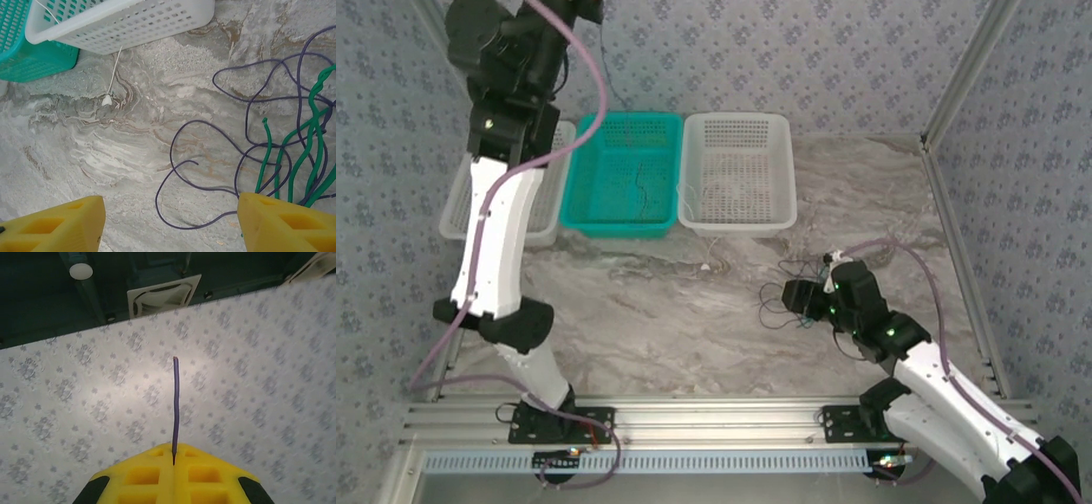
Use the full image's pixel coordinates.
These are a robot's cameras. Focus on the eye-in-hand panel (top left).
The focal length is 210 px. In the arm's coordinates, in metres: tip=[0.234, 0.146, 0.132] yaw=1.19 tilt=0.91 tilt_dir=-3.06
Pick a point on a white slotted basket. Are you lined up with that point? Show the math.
White slotted basket: pixel (131, 27)
Where the gripper would land if it went straight down: (235, 200)
Offset right in the picture ≈ -0.079 m
Offset up in the picture ≈ 0.192 m
Picture right, in the arm's axes = (cos(yaw), sin(yaw)) = (cos(1.19), sin(1.19)) = (0.372, 0.928)
Picture up, in the arm's axes = (-sin(yaw), cos(yaw)) = (-0.928, 0.372)
Move = offset right × picture right + offset up × picture up = -0.079 × (0.372, 0.928) + 0.192 × (-0.928, 0.372) = (-0.208, -0.002) m
New position = tip + move = (0.234, 0.146) + (-0.208, -0.002) = (0.026, 0.144) m
Distance to move = √((-0.208)² + (-0.002)²) = 0.208 m
Lined up (within 0.02 m)? 0.208 ≥ 0.02, so no
